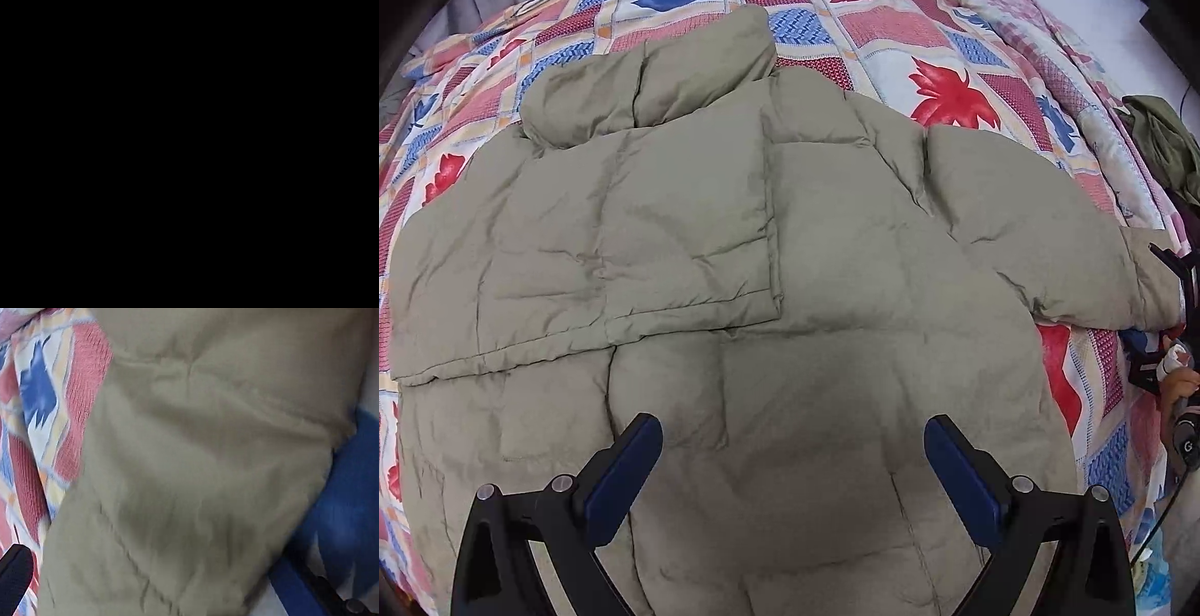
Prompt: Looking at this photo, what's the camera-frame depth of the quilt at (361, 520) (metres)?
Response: 0.080 metres.

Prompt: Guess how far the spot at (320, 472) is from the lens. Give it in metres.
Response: 0.089 metres.

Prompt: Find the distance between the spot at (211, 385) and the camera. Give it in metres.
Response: 0.114 metres.

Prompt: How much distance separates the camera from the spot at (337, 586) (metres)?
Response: 0.086 metres.

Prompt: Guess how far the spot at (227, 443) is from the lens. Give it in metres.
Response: 0.109 metres.

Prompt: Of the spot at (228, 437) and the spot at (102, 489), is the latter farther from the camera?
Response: Yep.

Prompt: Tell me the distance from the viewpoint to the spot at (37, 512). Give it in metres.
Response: 0.245 metres.

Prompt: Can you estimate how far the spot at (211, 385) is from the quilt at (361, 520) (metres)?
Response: 0.078 metres.

